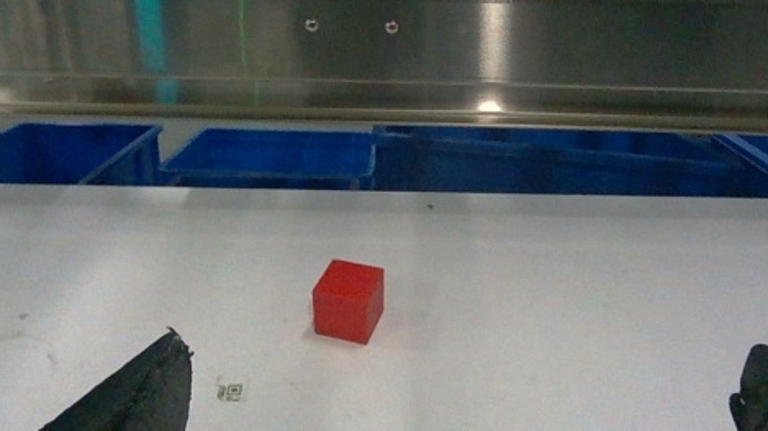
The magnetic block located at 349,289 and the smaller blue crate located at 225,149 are 114.0 centimetres apart.
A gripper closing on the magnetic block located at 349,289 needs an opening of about 4.3 centimetres.
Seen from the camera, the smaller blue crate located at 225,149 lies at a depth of 145.6 centimetres.
